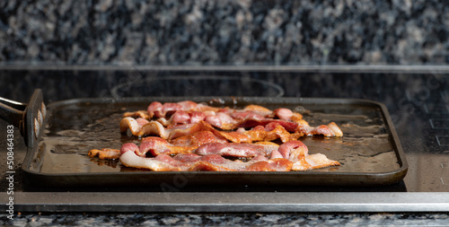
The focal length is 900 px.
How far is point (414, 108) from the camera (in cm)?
80.9
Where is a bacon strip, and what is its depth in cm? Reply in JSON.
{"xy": [203, 164], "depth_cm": 61.4}
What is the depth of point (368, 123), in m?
0.740
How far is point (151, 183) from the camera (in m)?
0.599
